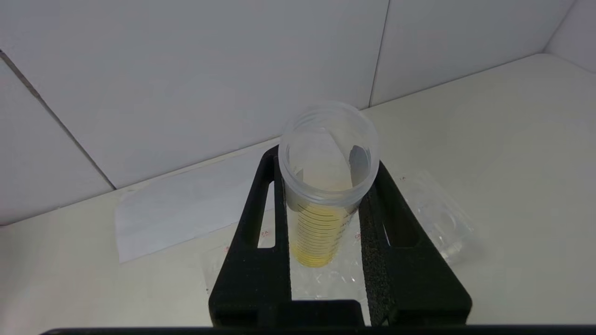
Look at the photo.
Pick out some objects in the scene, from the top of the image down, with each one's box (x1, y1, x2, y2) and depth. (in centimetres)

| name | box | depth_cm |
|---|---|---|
| white paper sheet | [115, 147, 270, 263] | 37.2 |
| clear plastic bag | [395, 171, 474, 265] | 35.1 |
| clear plastic bag | [201, 210, 370, 325] | 31.3 |

